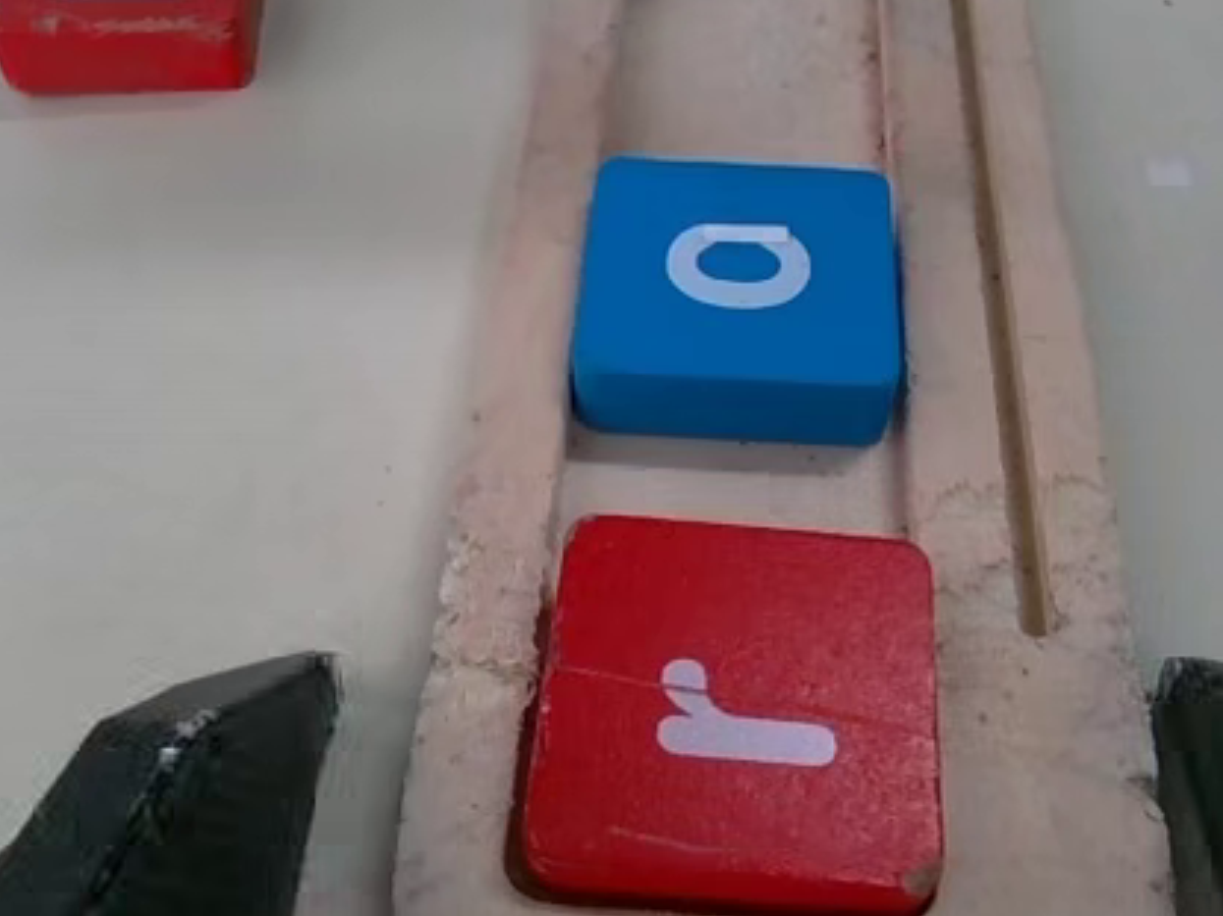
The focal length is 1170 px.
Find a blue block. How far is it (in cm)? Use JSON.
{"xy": [741, 293], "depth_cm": 11.0}
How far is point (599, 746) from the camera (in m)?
0.09
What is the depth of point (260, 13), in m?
0.15
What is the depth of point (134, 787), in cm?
7.1
